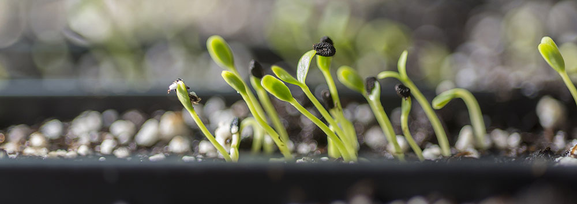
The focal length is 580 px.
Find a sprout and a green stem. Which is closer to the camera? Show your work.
Sprout: at (244, 91), depth ≈ 14.2 cm
Green stem: at (429, 115), depth ≈ 16.7 cm
Depths: 14.2 < 16.7
Closer: sprout
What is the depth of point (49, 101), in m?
0.22
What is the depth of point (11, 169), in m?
0.13
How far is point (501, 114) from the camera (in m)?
0.20
